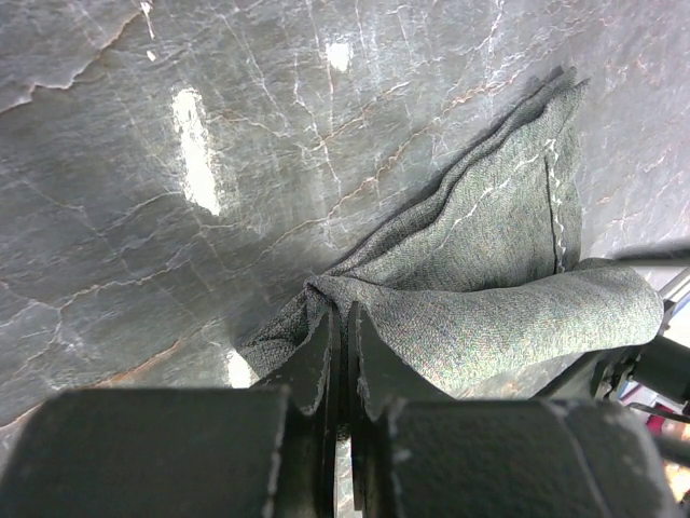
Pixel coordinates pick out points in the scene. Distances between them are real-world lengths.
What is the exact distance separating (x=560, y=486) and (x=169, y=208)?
0.11 metres

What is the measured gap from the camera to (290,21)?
11.4cm

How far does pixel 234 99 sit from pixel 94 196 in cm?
4.3

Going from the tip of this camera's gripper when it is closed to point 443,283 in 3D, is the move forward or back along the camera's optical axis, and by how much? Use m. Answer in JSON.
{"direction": "forward", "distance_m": 0.048}

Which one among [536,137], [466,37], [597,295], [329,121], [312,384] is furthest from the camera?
[597,295]

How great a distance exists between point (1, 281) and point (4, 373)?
0.98 inches

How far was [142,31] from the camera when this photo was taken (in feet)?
0.31

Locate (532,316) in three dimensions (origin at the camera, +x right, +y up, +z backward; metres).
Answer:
(0.083, -0.026, -0.194)

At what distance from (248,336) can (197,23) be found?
0.310 feet

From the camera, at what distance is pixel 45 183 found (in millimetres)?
94

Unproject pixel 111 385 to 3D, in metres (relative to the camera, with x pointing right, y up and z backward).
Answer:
(-0.069, -0.036, -0.121)

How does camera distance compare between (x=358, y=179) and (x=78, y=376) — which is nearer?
(x=78, y=376)

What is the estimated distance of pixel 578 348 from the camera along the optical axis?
0.741ft

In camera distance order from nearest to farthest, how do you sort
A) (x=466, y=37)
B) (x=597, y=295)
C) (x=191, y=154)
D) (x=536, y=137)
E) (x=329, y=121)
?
(x=191, y=154) < (x=329, y=121) < (x=466, y=37) < (x=536, y=137) < (x=597, y=295)

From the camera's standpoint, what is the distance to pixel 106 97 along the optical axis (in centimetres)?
9.5

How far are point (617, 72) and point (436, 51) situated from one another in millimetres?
153

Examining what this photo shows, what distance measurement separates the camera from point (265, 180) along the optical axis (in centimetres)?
12.8

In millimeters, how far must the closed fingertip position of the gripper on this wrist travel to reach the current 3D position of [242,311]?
36

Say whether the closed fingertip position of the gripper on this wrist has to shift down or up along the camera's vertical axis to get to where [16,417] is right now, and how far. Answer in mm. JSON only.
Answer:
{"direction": "down", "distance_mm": 22}

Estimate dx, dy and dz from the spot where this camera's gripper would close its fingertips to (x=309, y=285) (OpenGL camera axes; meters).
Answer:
(-0.013, 0.010, -0.002)

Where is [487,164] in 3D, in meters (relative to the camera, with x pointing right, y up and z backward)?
(0.060, 0.042, -0.184)

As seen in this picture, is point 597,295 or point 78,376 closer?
point 78,376

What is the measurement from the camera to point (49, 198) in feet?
0.31

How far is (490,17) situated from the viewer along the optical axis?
6.30 inches

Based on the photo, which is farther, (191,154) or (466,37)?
(466,37)

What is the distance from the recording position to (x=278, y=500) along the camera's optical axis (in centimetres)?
3.7

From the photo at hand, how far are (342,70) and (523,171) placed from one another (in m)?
0.12
